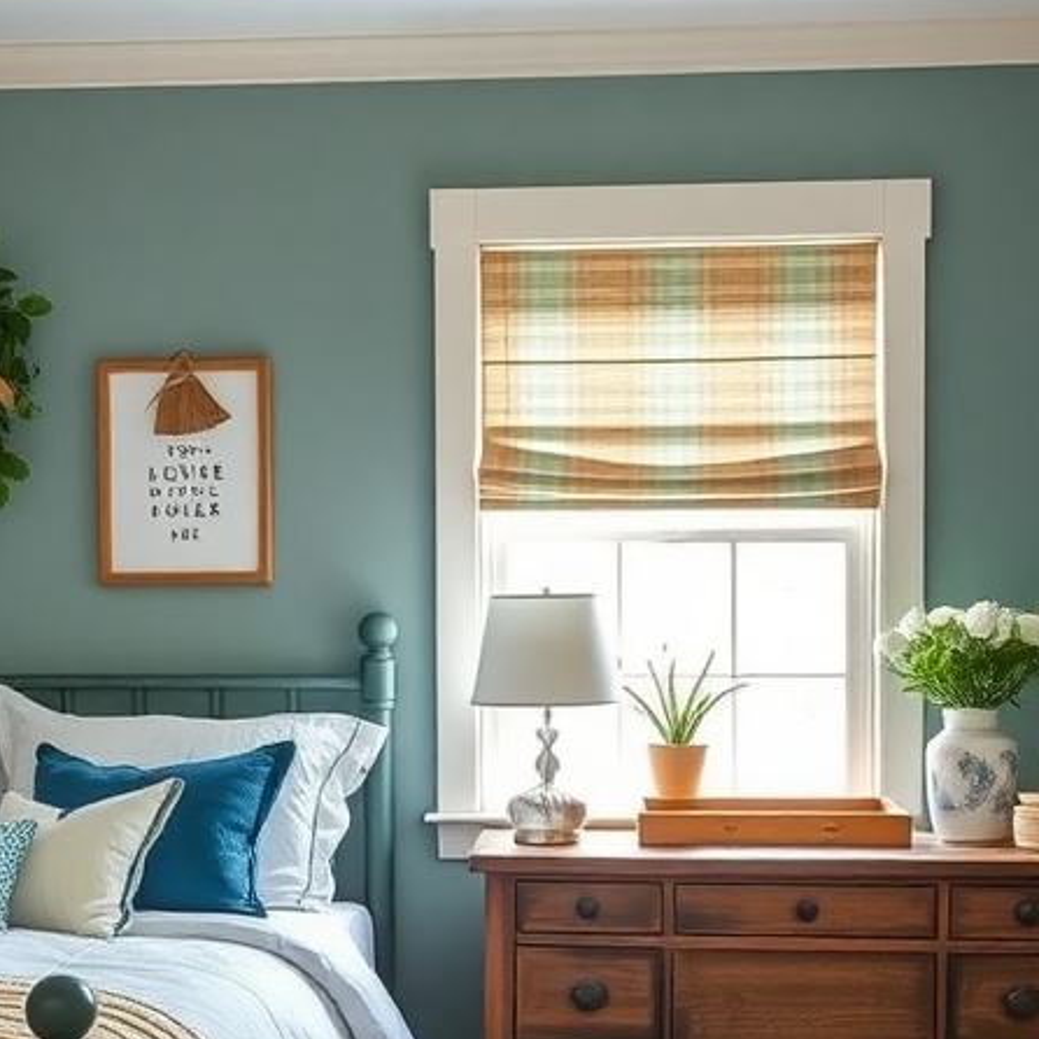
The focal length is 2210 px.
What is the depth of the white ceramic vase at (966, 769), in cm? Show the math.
Edges: (971, 708), (971, 847)
Physical span ≈ 28.1 cm
Apparent span = 847 - 708 = 139 px
Depth = focal length · physical span / apparent span = 2210 · 28.1 / 139 = 446.8 cm
